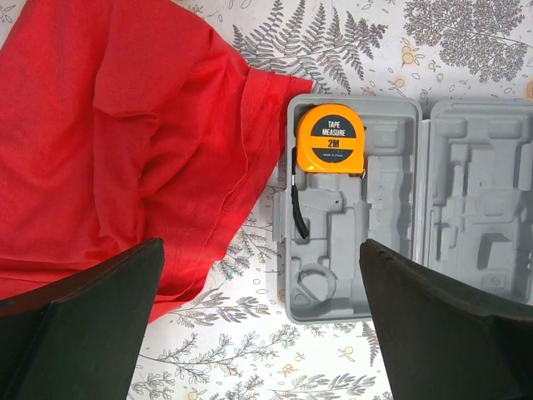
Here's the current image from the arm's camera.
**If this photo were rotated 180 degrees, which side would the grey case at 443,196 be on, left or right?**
Left

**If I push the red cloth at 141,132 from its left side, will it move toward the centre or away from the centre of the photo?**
Toward the centre

